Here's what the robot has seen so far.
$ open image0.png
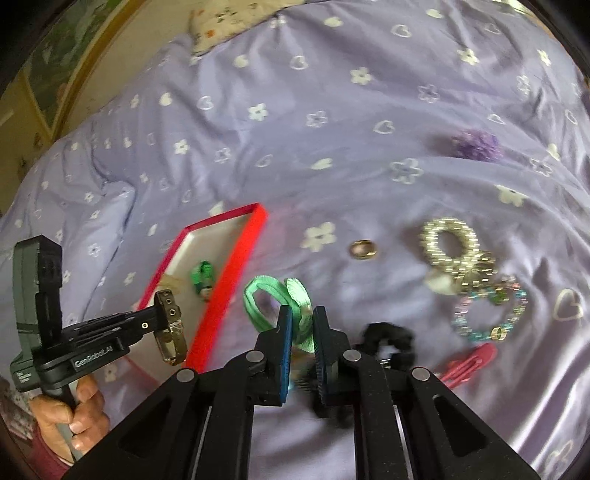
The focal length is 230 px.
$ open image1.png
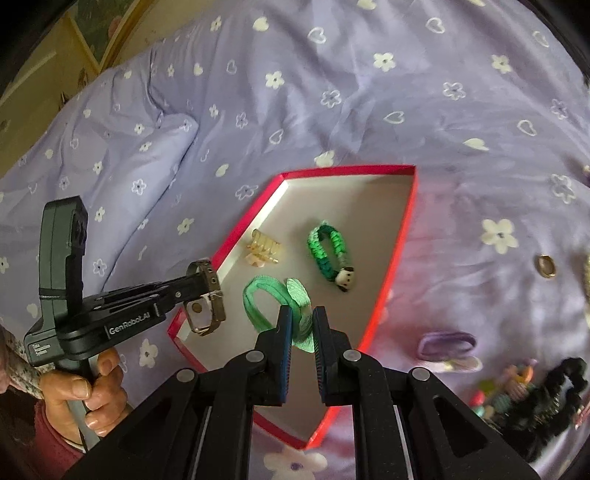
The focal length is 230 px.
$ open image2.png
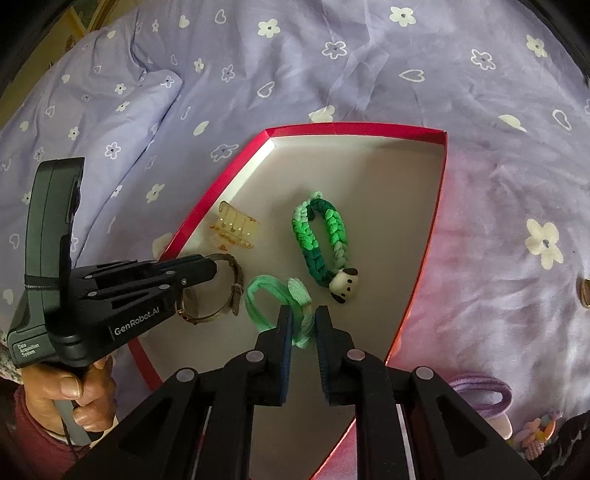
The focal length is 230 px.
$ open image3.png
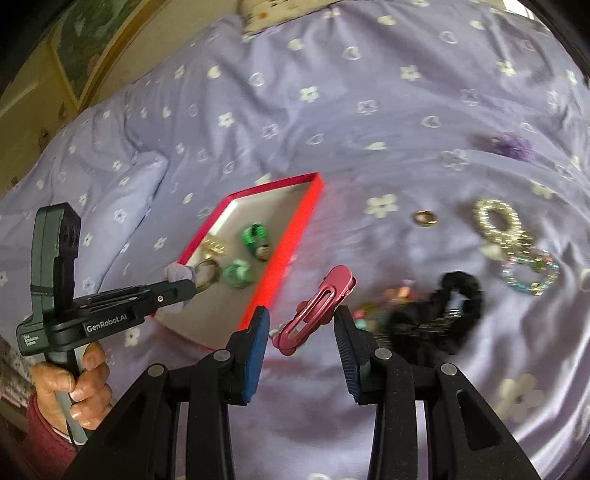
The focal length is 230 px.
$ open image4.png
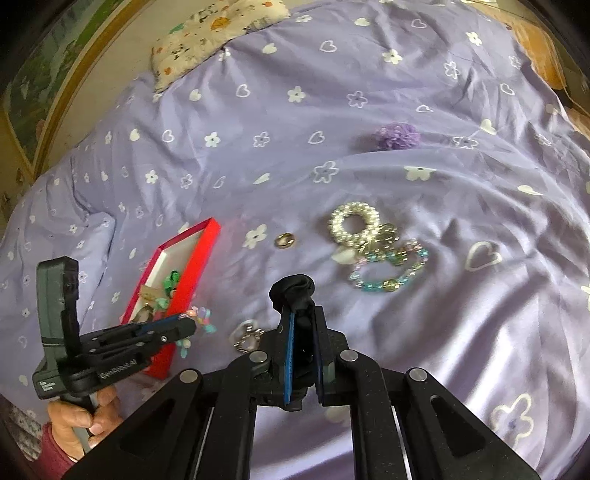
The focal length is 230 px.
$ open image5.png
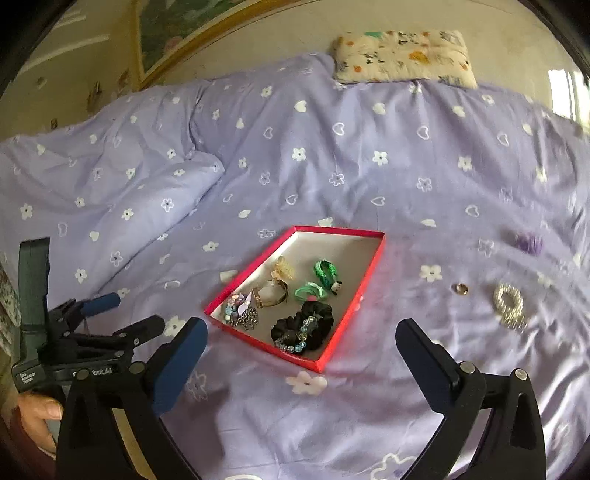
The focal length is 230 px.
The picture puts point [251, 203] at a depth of 0.67 metres.
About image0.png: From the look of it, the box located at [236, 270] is 0.27 metres from the camera.
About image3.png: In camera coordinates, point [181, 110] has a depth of 0.53 metres.
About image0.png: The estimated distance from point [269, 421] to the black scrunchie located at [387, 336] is 0.11 metres.
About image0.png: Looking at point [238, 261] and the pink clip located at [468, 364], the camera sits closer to the pink clip located at [468, 364].
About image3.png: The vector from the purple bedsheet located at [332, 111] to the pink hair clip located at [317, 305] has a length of 0.48 metres.
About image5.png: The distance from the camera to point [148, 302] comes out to 0.39 metres.
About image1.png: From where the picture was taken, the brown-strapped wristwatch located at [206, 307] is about 0.18 metres away.
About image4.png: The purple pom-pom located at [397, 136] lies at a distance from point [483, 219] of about 0.19 metres.
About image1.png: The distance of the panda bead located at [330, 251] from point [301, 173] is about 0.15 metres.
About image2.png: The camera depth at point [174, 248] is 0.20 metres.
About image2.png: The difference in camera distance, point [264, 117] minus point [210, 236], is 0.08 metres.
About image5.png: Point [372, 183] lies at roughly 0.57 metres from the camera.
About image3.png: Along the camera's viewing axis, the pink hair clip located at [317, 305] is 0.12 metres out.
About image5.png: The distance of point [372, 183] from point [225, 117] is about 0.58 metres.
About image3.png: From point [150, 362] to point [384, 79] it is 0.66 metres.
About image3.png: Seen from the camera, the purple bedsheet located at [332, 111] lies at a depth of 0.44 metres.
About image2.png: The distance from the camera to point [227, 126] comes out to 0.32 metres.
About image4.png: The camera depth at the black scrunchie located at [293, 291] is 0.12 metres.
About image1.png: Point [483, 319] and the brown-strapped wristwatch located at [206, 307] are 0.23 metres apart.
